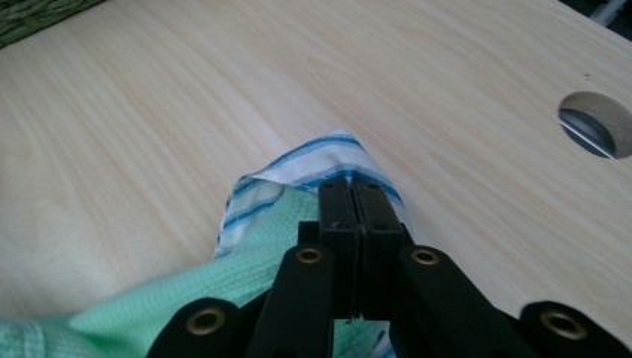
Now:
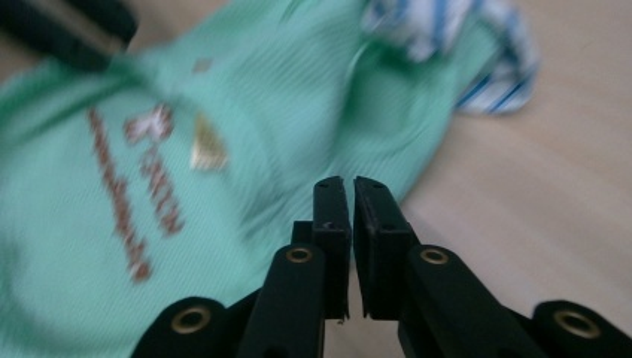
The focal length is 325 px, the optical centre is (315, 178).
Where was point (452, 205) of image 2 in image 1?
out of view
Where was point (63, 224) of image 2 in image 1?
out of view
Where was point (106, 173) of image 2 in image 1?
out of view
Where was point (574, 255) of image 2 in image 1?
out of view
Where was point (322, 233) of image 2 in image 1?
on the gripper
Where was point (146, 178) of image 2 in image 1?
out of view
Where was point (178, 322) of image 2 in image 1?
on the gripper
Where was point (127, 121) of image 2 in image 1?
out of view
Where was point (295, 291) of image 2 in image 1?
on the gripper
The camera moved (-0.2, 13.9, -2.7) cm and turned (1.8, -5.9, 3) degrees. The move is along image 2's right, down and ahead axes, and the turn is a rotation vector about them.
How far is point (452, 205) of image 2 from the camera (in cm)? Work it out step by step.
In image 1: out of view, so can't triangulate
Depth ≈ 13.2 cm
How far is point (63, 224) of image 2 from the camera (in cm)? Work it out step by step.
In image 1: out of view, so can't triangulate
Depth ≈ 12.6 cm
